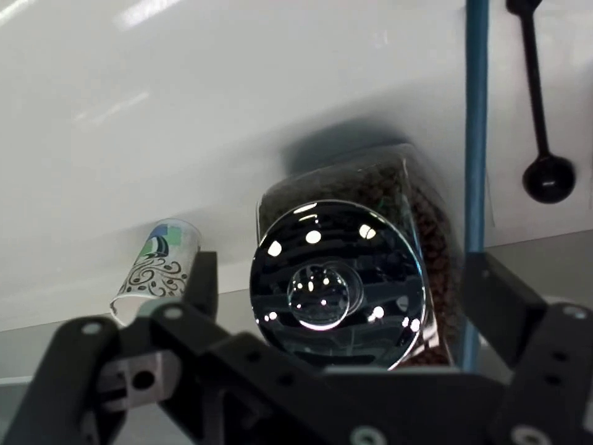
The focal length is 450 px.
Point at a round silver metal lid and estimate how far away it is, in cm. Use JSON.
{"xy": [335, 280], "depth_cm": 29.5}
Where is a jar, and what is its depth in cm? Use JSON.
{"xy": [357, 263], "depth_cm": 29.8}
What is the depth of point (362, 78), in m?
0.36
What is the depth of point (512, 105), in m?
0.35
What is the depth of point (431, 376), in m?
0.10
